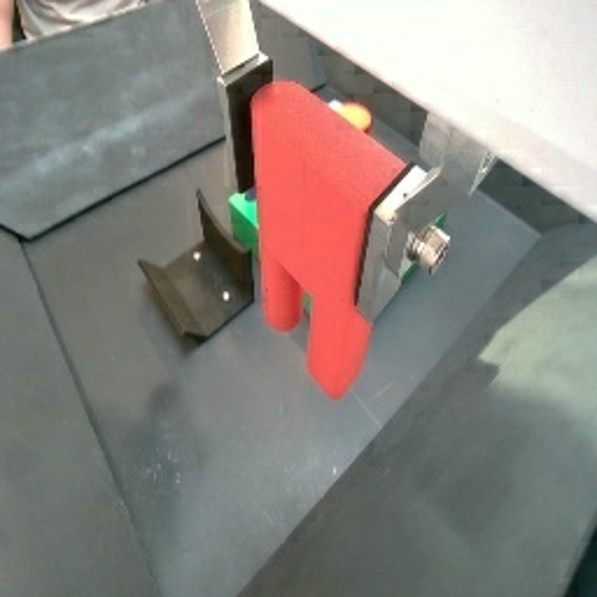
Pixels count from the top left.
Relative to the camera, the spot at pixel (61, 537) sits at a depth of 30.2 cm.
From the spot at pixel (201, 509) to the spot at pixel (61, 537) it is 12.1 cm.
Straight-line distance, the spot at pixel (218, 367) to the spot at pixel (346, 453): 17.1 cm.
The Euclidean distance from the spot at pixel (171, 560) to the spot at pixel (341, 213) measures 33.1 cm.
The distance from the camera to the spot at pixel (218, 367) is 44.9 cm.
